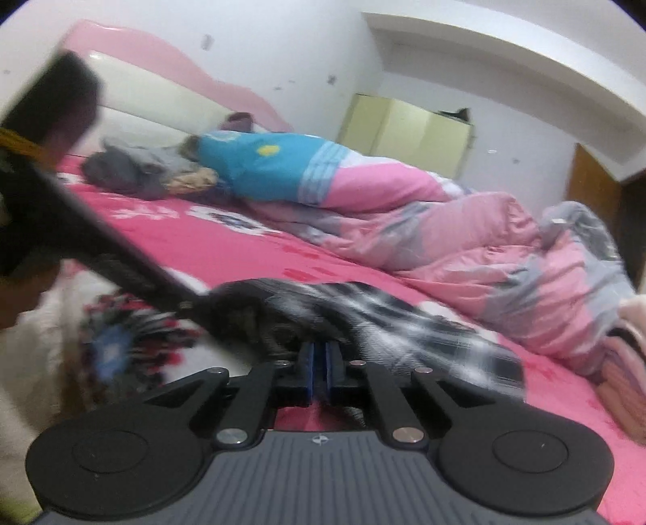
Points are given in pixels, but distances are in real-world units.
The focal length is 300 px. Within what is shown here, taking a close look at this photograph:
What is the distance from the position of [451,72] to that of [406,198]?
253.8 cm

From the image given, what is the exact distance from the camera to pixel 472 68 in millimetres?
2181

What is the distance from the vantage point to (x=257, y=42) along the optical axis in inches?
49.16

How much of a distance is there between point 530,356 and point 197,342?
24.32 inches

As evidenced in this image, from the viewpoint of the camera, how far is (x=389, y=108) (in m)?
2.17

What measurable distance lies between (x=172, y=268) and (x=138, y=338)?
0.12m

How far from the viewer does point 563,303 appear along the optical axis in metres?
0.51

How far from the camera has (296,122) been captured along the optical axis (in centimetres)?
184.5

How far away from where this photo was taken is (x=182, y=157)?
2.663 ft

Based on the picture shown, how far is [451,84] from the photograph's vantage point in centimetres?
230.7

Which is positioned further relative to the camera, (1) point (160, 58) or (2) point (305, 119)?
(2) point (305, 119)

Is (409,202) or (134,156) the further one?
(409,202)

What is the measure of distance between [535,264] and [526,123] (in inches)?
96.96

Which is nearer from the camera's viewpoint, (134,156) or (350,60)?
(134,156)

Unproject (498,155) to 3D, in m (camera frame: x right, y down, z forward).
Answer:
(1.618, -1.093, 2.242)

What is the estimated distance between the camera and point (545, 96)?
1.92m

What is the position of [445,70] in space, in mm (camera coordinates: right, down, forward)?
(1251, -2039, 2300)

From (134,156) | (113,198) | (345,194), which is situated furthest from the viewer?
(345,194)

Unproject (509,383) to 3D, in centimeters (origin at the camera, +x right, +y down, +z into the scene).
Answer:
(14.5, 8.2, 18.8)

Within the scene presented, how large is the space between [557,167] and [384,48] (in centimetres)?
203.3

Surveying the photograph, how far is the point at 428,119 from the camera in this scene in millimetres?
2110

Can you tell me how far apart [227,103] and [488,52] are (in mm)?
2353

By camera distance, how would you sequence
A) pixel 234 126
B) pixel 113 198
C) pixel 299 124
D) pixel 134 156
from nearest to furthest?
1. pixel 113 198
2. pixel 134 156
3. pixel 234 126
4. pixel 299 124
